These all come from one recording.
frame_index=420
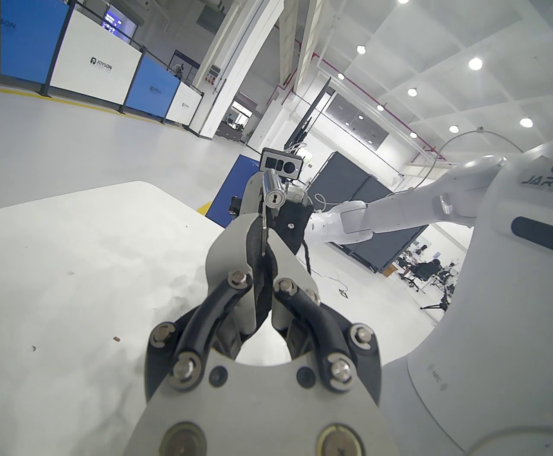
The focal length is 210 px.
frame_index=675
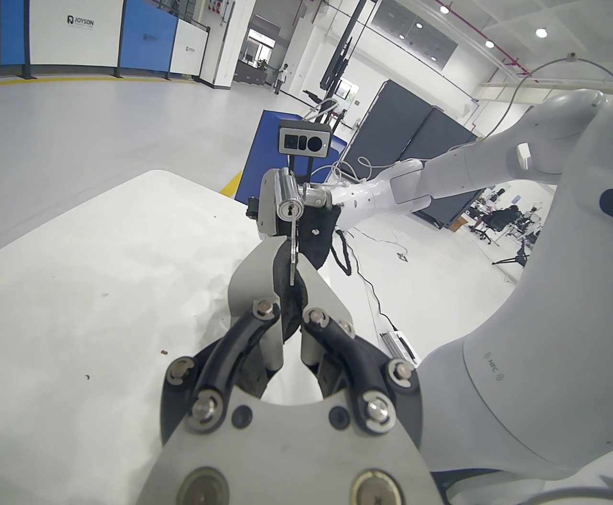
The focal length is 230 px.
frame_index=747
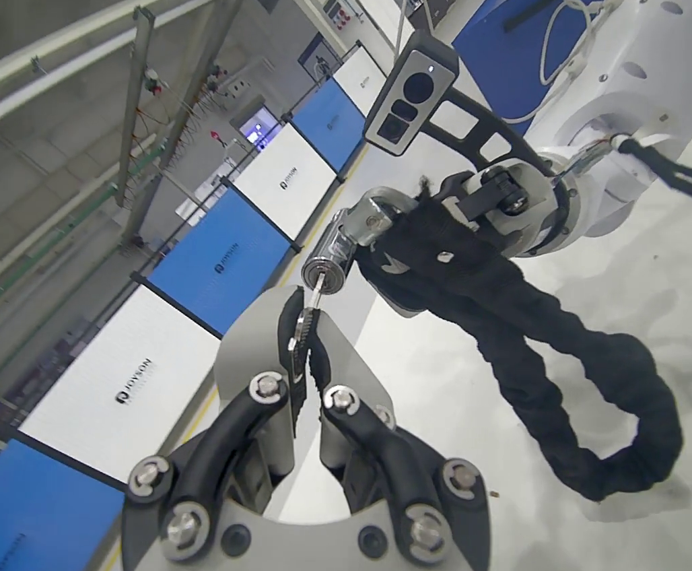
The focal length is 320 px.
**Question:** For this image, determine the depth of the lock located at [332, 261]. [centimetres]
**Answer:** 14.1 centimetres

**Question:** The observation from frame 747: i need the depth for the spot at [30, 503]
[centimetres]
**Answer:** 172.2 centimetres

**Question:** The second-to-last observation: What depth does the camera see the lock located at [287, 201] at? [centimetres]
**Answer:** 16.2 centimetres

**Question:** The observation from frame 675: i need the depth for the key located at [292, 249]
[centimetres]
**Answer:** 13.2 centimetres

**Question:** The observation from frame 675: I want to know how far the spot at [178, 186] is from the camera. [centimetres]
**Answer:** 66.8 centimetres

